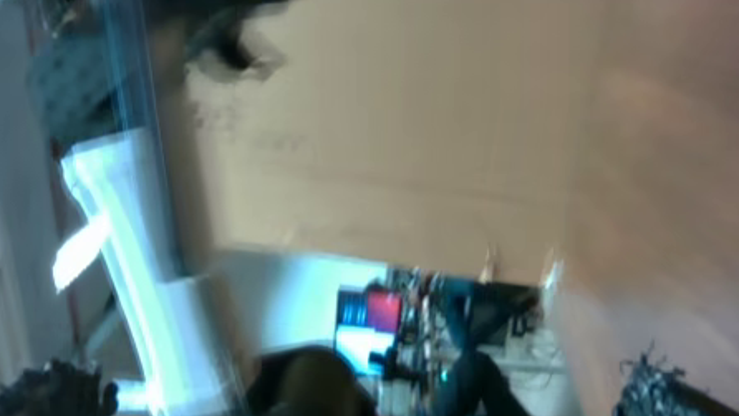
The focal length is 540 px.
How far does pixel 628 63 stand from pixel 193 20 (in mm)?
476

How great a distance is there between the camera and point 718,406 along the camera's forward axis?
0.076 meters

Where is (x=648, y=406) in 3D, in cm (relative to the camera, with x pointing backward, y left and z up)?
(-8.7, -4.5, -3.2)

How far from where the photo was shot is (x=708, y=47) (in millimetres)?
428

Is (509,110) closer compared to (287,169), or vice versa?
(509,110)

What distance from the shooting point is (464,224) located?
0.869 m

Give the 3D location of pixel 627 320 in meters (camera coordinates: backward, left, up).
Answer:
(-0.543, -0.258, -0.113)

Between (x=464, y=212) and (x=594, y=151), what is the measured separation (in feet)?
0.853

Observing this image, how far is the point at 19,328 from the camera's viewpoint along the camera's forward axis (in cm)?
278.2

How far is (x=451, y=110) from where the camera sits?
2.624 feet

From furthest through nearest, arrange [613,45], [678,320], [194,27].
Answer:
1. [613,45]
2. [678,320]
3. [194,27]

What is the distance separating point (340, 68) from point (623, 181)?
41.8 cm

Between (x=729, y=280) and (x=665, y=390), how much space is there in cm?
37.9

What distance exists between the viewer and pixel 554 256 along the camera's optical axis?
0.771m

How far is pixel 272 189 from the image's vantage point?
879 millimetres

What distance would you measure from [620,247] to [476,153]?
0.998ft

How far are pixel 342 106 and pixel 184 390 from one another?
0.542 metres

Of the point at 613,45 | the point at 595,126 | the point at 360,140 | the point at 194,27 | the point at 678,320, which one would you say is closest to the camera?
the point at 194,27

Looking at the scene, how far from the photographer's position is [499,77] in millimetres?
777

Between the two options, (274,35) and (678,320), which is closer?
(678,320)

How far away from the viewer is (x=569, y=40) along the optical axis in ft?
2.463

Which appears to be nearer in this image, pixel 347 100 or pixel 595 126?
pixel 595 126

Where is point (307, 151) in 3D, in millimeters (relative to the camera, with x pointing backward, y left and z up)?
(-843, 98, 89)
